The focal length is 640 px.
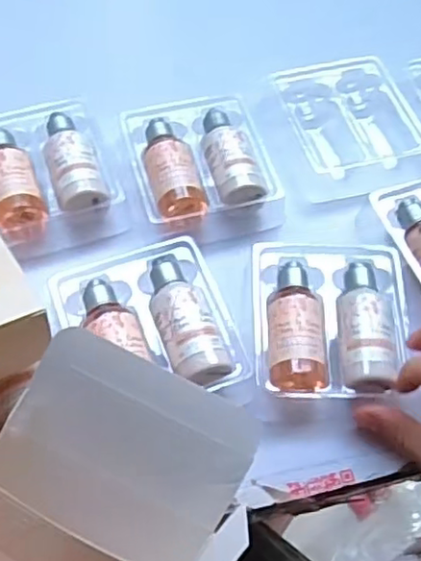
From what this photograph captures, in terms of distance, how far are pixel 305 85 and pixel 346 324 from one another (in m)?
0.201

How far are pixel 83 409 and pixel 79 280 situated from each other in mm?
127

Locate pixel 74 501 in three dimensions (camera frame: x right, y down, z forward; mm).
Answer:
(-51, 83, 238)

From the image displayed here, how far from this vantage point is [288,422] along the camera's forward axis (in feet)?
1.090

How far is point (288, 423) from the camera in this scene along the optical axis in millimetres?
332

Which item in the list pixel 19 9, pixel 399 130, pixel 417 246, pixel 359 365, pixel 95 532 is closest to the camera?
pixel 95 532

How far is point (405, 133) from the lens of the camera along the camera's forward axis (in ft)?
1.407

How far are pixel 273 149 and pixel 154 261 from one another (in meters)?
0.130

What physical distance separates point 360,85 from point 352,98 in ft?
0.041

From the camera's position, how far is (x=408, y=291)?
353 millimetres

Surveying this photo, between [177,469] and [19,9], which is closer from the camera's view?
[177,469]

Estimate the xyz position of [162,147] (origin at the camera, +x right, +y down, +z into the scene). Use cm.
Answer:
(-2.9, -8.2, 40.2)

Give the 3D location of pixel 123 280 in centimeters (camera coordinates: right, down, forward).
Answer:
(-4.9, 0.0, 36.0)

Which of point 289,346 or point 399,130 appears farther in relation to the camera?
point 399,130

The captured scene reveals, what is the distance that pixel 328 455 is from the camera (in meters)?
0.325

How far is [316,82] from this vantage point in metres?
0.457

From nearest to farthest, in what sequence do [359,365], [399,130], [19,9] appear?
[359,365] → [399,130] → [19,9]

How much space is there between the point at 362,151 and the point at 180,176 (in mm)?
127

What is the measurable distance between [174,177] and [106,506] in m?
0.215

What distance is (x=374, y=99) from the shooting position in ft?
1.473

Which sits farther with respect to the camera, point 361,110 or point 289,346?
point 361,110

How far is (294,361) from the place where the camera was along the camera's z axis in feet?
1.079

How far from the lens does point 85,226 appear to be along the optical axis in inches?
15.62
